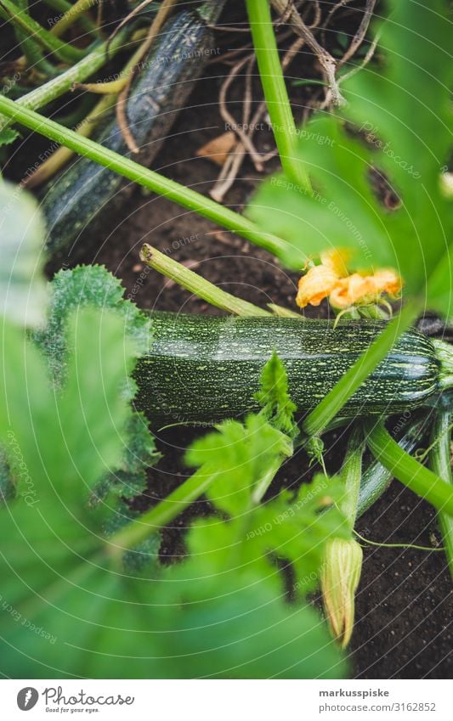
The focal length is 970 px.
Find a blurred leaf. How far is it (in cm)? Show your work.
Location: (242, 633)
Edges: (157, 617), (337, 650)
Span in pixels = √((337 - 157)² + (650 - 617)²) = 183 px
True span ≈ 9.3 cm
Depth = focal length × true span / span in pixels = 970 × 9.3 / 183 = 49.3 cm
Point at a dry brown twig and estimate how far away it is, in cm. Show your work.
Location: (250, 132)
Edges: (218, 200), (299, 37)
Span in pixels = √((299 - 218)² + (200 - 37)²) = 182 px
True span ≈ 14.8 cm
Depth = focal length × true span / span in pixels = 970 × 14.8 / 182 = 78.9 cm
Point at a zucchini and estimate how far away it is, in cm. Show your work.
Location: (306, 353)
Edges: (138, 366), (441, 368)
Span in pixels = √((441 - 138)² + (368 - 366)²) = 303 px
True span ≈ 20.5 cm
Depth = focal length × true span / span in pixels = 970 × 20.5 / 303 = 65.6 cm
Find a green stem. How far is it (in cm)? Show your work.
Location: (359, 370)
Edges: (306, 433), (418, 302)
Span in pixels = √((418 - 306)² + (433 - 302)²) = 172 px
True span ≈ 10.0 cm
Depth = focal length × true span / span in pixels = 970 × 10.0 / 172 = 56.4 cm
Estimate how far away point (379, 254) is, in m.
0.501
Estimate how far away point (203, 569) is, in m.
0.488
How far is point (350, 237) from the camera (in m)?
0.504
